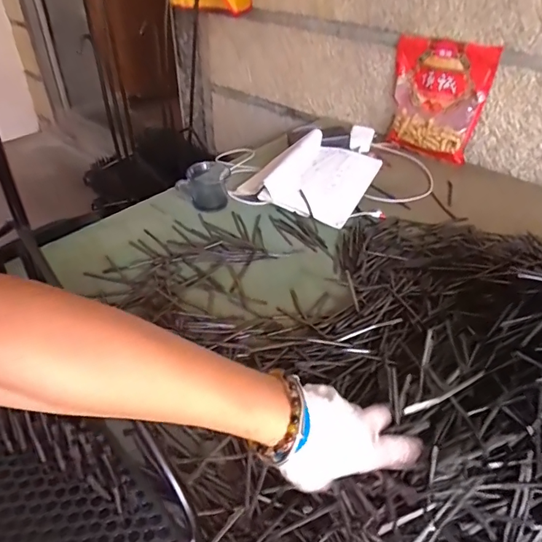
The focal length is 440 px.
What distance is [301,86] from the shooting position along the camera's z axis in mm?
1217

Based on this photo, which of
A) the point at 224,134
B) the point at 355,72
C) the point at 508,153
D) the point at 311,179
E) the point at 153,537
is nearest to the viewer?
the point at 153,537

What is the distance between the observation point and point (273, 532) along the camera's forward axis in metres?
0.381

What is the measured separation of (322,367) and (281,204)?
14.77 inches

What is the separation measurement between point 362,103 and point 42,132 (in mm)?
1948

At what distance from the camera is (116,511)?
0.329m

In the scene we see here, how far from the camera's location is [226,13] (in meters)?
1.208

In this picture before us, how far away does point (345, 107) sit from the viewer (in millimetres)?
1157

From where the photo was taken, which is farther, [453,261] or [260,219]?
[260,219]

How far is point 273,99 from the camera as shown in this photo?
1.285 meters

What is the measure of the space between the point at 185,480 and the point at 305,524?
0.379ft

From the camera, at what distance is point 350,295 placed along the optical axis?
0.618 meters

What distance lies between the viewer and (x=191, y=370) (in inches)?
10.47

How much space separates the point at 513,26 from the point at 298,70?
541 mm

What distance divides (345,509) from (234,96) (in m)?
1.280

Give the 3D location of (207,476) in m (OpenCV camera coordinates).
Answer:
(-0.061, 0.196, 0.421)

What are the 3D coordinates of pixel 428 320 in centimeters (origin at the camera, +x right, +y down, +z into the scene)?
(20.0, 6.3, 55.9)

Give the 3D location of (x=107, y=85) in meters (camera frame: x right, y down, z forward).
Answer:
(-0.462, -0.522, 1.246)

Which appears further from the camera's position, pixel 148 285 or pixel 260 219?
pixel 260 219

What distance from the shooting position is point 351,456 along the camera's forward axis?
1.110 feet

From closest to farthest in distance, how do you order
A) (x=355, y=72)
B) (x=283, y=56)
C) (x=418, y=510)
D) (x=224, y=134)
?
(x=418, y=510) → (x=355, y=72) → (x=283, y=56) → (x=224, y=134)

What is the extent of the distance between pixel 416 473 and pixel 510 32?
833 mm

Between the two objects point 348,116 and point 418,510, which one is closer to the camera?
point 418,510
